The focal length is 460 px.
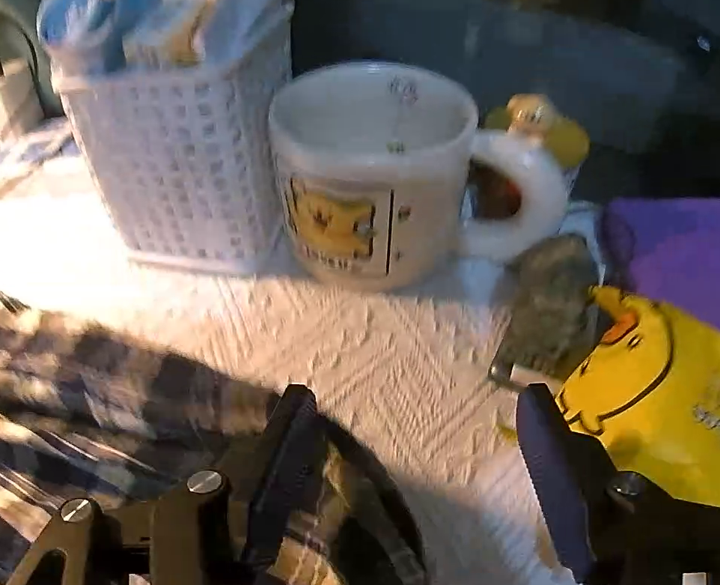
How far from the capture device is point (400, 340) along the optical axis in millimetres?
214

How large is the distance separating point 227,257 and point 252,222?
0.084ft

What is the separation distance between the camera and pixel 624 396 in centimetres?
13.0

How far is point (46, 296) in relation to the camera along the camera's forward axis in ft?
0.76

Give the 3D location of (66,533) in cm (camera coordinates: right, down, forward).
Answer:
(-5.4, 4.3, 6.2)

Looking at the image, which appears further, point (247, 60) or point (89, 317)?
point (89, 317)

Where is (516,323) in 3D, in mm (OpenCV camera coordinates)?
(66, 13, 187)

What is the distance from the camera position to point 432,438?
18.3 centimetres

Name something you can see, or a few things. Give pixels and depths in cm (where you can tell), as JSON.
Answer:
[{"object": "white basket", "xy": [183, 165], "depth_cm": 18.9}, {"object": "pants", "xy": [11, 419]}, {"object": "yellow duck packet", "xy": [692, 412], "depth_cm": 11.6}, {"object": "large mug", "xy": [378, 172], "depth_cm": 18.0}]

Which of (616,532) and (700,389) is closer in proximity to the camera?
(616,532)

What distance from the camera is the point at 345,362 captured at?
0.21 meters

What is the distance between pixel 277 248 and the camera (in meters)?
0.25

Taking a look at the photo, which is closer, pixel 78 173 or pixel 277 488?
pixel 277 488

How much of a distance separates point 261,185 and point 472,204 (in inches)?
4.24

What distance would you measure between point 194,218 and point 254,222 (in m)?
0.03

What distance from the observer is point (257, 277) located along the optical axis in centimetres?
23.8

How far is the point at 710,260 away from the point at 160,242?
30.7cm

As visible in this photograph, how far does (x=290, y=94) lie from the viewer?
0.691 feet
